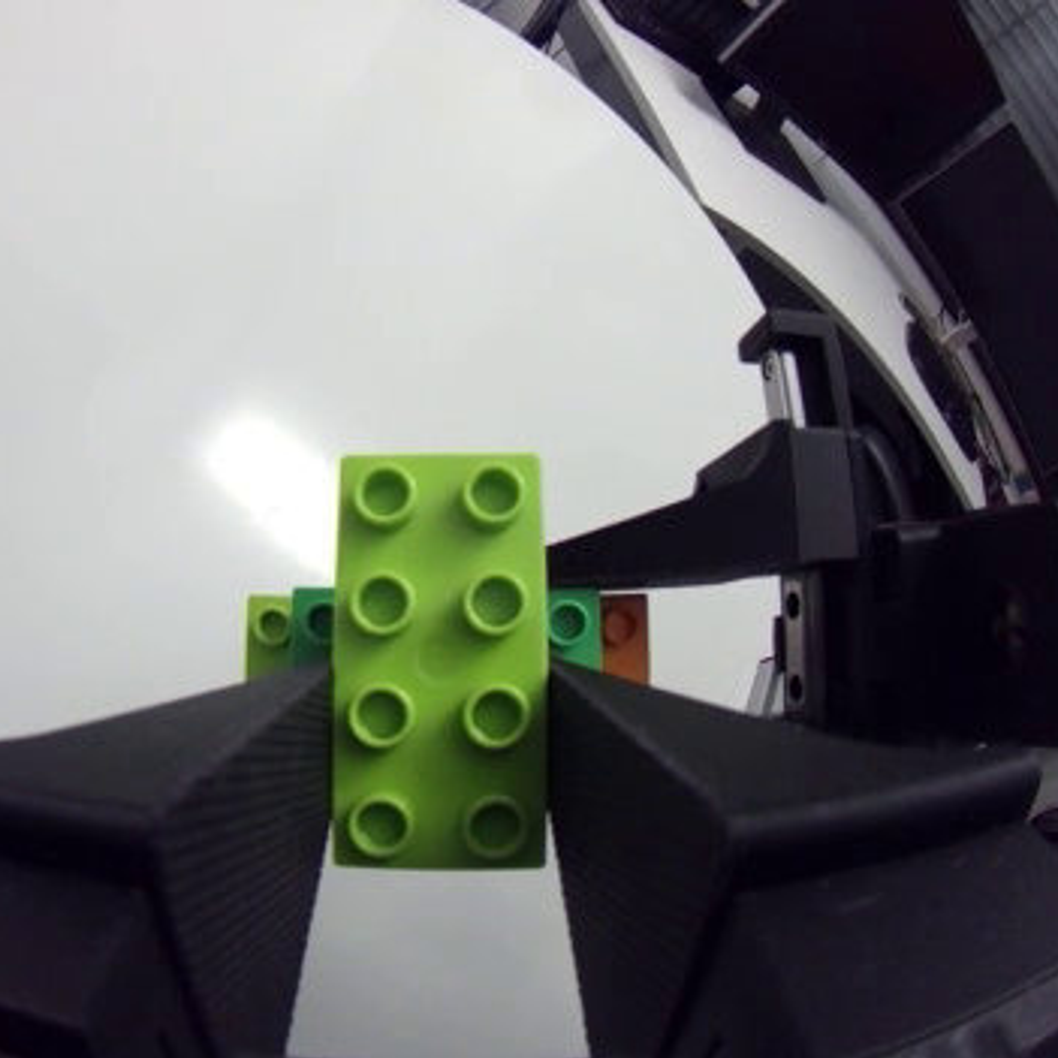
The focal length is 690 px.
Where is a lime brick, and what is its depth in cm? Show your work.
Location: (438, 655)
Edge pixels: (333, 661), (547, 661)
Size in pixels = 547 - 333 = 214 px
Physical size ~ 3.0 cm
Depth = focal length * physical size / size in pixels = 690 * 3.0 / 214 = 9.7 cm
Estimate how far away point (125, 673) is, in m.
0.256
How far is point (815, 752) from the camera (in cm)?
5.2
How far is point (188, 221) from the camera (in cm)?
35.6
